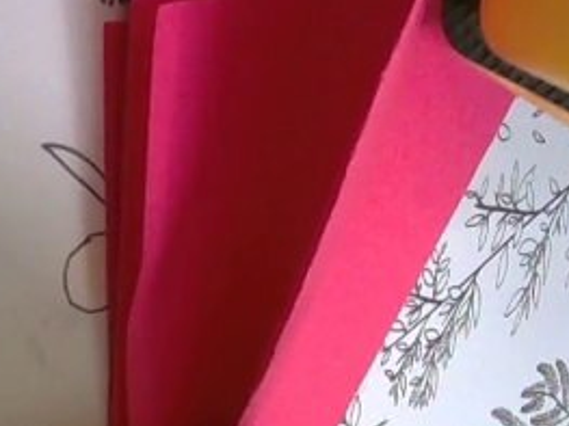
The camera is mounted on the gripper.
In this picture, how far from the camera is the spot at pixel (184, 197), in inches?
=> 3.2
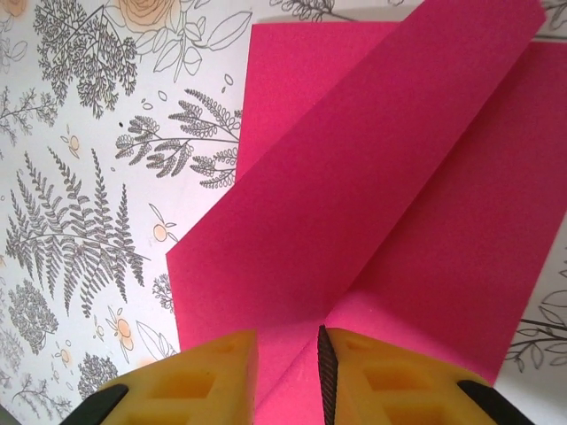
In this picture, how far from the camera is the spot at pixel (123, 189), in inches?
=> 6.4
